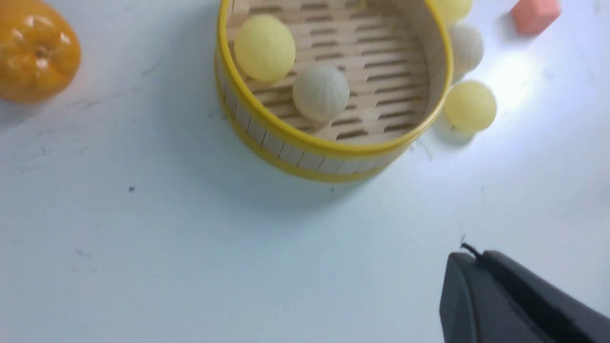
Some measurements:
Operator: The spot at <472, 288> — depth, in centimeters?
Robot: 9.6
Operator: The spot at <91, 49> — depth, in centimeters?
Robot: 39.9
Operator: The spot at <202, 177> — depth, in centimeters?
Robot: 38.4
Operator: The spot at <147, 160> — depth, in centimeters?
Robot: 37.8
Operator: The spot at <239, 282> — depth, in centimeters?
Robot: 35.9
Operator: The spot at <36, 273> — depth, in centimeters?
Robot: 32.7
